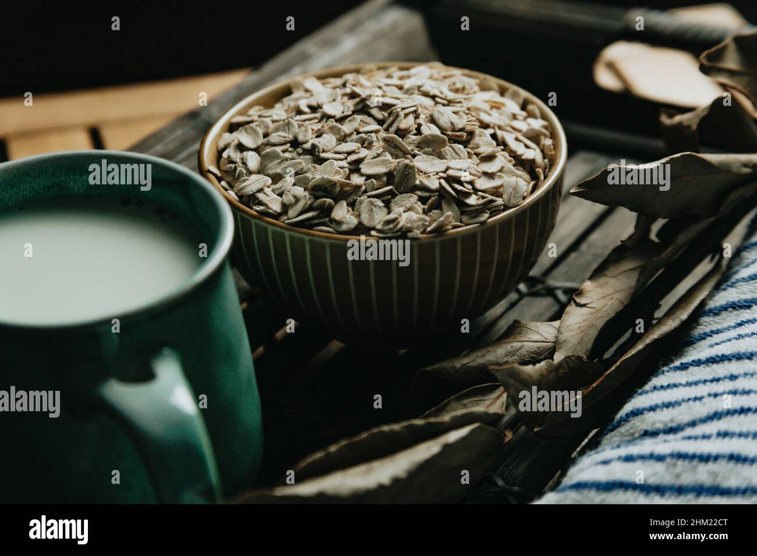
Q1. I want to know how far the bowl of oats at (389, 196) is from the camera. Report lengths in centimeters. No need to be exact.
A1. 41 cm

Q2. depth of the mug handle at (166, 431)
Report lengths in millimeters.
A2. 320 mm

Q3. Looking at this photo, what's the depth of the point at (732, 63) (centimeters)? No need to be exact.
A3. 48 cm

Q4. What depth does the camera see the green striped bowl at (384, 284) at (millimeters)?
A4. 407 mm

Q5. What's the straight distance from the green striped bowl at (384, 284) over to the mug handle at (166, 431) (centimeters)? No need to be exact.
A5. 11 cm

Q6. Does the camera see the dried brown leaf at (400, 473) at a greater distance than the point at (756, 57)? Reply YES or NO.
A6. NO

